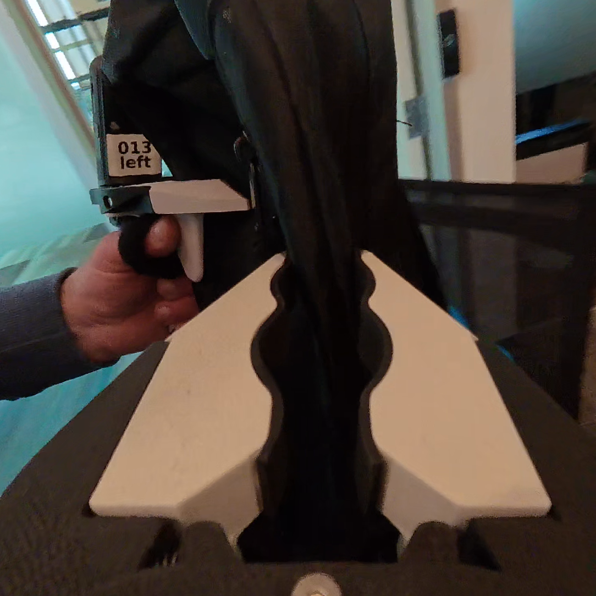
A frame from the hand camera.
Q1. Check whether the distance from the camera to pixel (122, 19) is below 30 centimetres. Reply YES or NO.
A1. YES

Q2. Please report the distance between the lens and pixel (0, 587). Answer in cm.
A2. 5.6

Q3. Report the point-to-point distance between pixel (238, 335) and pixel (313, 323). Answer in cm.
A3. 3.6

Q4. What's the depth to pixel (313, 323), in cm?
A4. 12.8

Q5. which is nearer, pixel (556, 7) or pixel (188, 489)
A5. pixel (188, 489)

